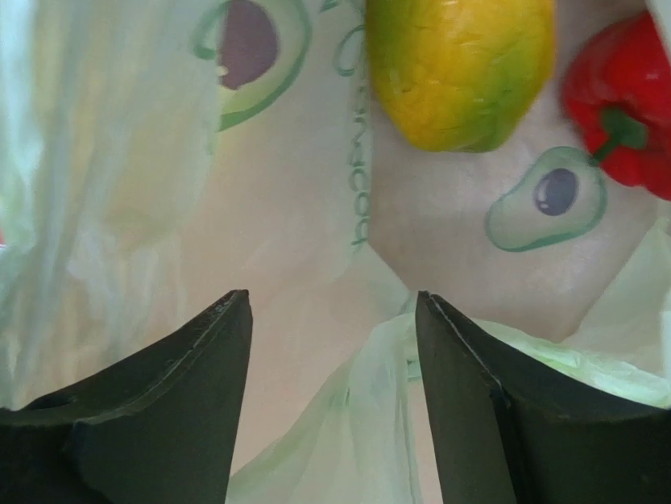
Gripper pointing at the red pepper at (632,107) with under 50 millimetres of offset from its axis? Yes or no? No.
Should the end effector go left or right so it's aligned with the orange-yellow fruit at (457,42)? Right.
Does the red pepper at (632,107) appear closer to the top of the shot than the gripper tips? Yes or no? Yes.
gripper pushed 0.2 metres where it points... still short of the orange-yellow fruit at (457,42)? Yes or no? No.
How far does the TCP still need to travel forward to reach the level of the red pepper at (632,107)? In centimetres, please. 8.1 centimetres.
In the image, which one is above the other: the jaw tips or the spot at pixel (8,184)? The spot at pixel (8,184).
